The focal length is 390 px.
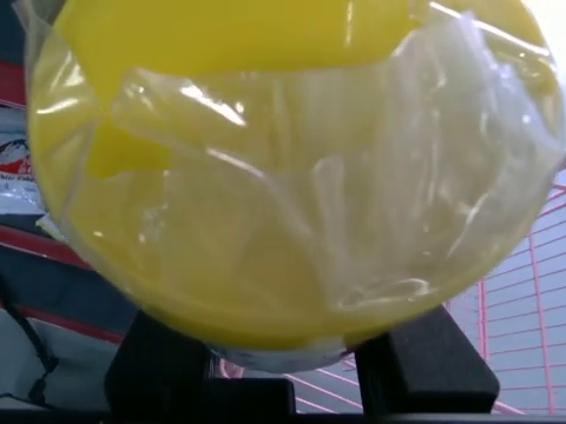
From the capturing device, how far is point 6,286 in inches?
38.30

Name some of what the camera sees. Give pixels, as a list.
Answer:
- chip can [283, 165]

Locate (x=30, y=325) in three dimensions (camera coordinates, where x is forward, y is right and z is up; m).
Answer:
(0.993, -0.696, -0.314)

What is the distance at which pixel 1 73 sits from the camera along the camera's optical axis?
0.323m

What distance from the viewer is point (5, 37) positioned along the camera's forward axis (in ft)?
1.089

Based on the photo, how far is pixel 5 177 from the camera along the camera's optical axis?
26.36 inches

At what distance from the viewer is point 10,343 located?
3.184ft

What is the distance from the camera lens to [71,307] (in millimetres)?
981

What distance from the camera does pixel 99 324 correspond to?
977 millimetres

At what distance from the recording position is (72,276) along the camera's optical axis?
1.016 m

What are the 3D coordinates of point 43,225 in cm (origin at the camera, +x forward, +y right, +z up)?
(65.9, -43.6, -2.5)
